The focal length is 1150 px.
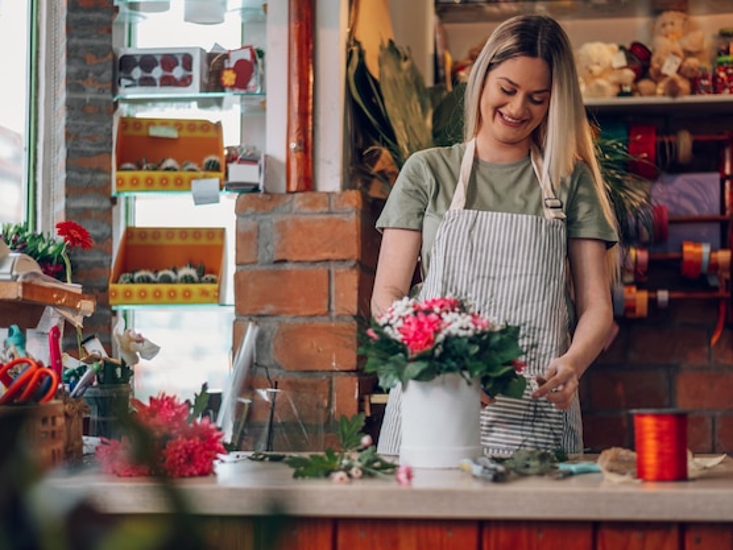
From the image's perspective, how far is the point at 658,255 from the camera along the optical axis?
12.3 feet

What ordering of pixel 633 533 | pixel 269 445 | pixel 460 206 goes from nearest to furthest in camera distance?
pixel 633 533
pixel 460 206
pixel 269 445

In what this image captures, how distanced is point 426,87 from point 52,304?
80.7 inches

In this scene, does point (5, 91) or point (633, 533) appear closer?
point (633, 533)

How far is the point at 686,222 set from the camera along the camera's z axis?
379 centimetres

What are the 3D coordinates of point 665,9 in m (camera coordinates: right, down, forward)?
(1.00, -0.89, 3.86)

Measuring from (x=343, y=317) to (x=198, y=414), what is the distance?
1254mm

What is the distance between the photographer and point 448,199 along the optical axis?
7.34ft

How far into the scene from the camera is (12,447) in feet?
0.86

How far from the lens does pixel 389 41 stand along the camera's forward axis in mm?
3417

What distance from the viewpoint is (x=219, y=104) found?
3251 millimetres

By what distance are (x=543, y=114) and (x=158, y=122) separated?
139 cm

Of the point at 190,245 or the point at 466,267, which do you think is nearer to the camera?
the point at 466,267

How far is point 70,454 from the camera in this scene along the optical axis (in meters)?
1.64

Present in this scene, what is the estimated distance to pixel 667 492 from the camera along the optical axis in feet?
4.37

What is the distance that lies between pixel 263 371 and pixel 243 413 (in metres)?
0.15

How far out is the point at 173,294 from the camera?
3.14 metres

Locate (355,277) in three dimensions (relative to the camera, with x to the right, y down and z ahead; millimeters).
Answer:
(-28, 7, 2924)

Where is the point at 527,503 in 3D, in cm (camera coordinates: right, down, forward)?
(19, 27, 135)

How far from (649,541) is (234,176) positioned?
6.21ft

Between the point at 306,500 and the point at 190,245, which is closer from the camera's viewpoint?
the point at 306,500

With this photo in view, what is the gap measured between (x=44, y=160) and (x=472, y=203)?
194 cm

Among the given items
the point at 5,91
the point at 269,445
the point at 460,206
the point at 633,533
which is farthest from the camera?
the point at 5,91
